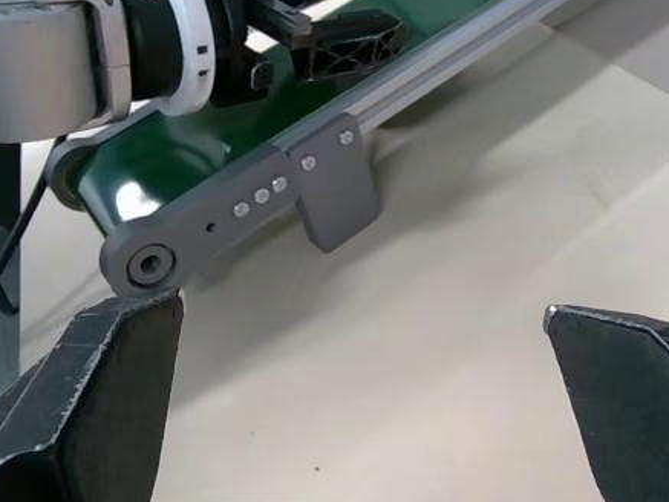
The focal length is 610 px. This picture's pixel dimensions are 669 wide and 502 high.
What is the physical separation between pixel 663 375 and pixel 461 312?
0.191 meters

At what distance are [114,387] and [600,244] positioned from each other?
250mm

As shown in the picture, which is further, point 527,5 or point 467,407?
point 527,5

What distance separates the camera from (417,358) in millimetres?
252

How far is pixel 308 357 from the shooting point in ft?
0.875

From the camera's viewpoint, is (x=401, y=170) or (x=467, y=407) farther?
(x=401, y=170)

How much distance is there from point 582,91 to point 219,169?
21.9 cm

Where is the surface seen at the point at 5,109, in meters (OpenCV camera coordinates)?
(-0.118, -0.051, 0.215)

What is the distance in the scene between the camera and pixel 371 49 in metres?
0.284

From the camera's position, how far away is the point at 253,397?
0.259 meters

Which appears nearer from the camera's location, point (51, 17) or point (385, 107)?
point (51, 17)

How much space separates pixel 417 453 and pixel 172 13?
0.193 metres

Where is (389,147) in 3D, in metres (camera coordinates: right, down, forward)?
(0.032, -0.060, 0.357)

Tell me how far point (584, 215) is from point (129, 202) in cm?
20.9

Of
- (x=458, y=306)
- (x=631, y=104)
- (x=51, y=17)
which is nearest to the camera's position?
(x=51, y=17)

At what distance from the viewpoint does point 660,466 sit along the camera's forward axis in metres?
0.074

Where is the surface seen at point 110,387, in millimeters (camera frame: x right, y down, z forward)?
(-26, 16, 68)

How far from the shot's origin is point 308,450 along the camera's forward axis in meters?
0.234

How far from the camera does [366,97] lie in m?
0.286

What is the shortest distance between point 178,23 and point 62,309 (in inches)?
6.85

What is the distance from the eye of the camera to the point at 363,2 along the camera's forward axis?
351 millimetres

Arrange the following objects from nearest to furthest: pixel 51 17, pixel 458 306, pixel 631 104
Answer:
pixel 51 17 → pixel 458 306 → pixel 631 104

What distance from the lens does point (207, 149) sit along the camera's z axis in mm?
281
